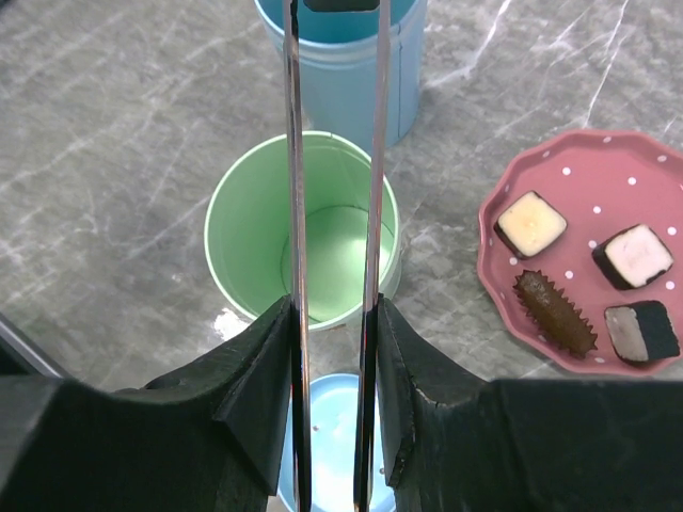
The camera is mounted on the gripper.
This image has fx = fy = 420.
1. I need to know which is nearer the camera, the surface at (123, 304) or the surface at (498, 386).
The surface at (498, 386).
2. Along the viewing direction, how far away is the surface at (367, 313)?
Approximately 0.134m.
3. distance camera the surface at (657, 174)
Approximately 0.340m.
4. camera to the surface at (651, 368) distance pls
Approximately 0.308m.
